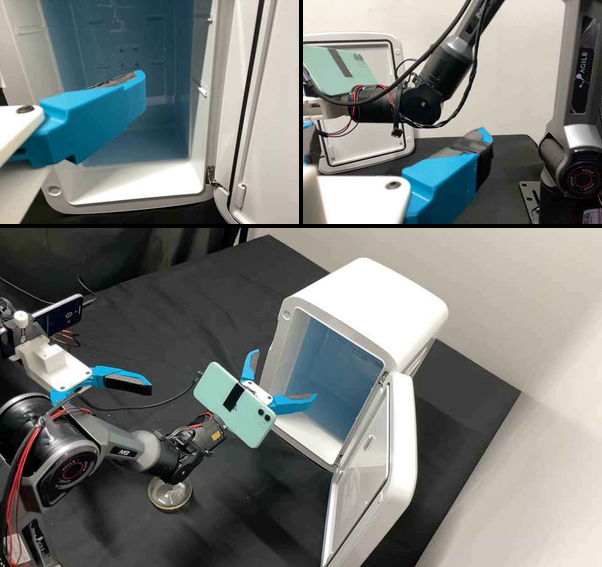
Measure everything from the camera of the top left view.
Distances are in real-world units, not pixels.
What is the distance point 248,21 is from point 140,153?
30.1 cm

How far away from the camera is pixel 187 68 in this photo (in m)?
0.343

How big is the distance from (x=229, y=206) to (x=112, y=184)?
0.607 ft

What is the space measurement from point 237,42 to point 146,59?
24.8cm

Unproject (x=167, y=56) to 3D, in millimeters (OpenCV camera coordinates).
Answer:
(42, -118, 432)

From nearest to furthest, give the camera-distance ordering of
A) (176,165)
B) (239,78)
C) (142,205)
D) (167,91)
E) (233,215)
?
(239,78) → (233,215) → (142,205) → (176,165) → (167,91)

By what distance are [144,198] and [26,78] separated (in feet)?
0.773

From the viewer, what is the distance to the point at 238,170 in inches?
9.84

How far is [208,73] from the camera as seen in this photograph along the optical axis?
0.821 ft

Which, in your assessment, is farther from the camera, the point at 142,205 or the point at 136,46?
the point at 136,46

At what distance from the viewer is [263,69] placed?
0.193 metres

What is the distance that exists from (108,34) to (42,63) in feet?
0.591

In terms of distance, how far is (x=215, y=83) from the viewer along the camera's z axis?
0.243 metres

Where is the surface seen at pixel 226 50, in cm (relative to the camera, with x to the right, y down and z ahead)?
(8.5, -6.7, 22.2)

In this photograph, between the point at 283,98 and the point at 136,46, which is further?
the point at 136,46

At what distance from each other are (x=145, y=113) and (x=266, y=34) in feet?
1.097

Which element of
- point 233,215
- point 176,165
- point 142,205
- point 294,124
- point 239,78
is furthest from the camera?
point 176,165

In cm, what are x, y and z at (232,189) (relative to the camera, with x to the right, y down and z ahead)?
(11.0, 10.0, 26.7)

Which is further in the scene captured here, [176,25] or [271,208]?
[176,25]

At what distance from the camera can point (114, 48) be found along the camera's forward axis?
1.372 feet

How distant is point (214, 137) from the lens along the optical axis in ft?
0.900

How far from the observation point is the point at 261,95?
20.2 centimetres

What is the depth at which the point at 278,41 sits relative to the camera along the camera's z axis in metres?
0.176
